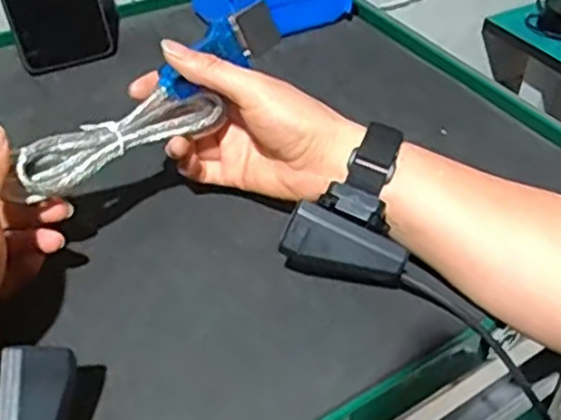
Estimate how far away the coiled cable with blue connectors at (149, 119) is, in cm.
42.4
